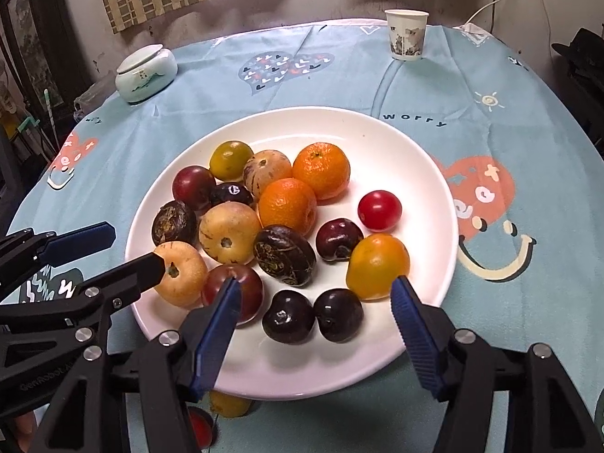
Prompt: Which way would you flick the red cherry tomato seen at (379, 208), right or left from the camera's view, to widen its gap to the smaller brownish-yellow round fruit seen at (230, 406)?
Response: right

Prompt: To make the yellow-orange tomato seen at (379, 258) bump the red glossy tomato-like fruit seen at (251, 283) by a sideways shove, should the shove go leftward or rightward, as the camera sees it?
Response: leftward

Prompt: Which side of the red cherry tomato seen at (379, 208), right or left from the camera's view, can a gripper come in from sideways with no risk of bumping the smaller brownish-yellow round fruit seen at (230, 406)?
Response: right

